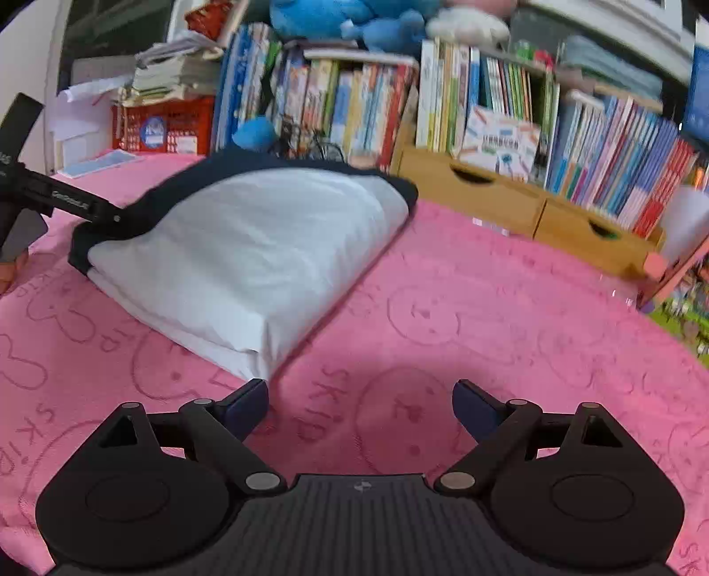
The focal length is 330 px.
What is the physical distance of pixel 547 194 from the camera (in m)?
0.438

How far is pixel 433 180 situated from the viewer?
0.485 metres

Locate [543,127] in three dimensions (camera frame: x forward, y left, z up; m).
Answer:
(0.438, -0.307, 0.305)

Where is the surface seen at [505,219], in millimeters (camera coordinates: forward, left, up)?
(474, -226, 140)

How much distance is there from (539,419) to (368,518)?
0.057 m

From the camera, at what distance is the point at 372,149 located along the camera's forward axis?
1.722 ft

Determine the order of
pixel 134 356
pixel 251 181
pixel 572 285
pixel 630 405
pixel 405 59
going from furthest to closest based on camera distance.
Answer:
pixel 405 59, pixel 572 285, pixel 251 181, pixel 630 405, pixel 134 356

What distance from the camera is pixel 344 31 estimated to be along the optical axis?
1.419 ft

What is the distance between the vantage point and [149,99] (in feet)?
1.467

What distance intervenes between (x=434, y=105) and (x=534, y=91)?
7.25 inches

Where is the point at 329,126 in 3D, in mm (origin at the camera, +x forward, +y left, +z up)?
(539, 58, 331)

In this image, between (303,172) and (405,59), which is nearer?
(303,172)

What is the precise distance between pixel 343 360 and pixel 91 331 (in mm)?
166

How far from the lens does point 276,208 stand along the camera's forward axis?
0.250m

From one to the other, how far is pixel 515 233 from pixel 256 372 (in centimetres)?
45.1

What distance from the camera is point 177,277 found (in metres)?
0.170

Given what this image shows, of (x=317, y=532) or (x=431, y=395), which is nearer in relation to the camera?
(x=317, y=532)

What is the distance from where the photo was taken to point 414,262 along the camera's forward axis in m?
0.321

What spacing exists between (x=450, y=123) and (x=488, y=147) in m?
0.100

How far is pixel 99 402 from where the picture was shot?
127mm

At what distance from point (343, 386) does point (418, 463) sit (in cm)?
5.8

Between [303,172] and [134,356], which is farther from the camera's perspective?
[303,172]

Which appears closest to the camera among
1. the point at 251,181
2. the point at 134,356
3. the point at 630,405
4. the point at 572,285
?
the point at 134,356
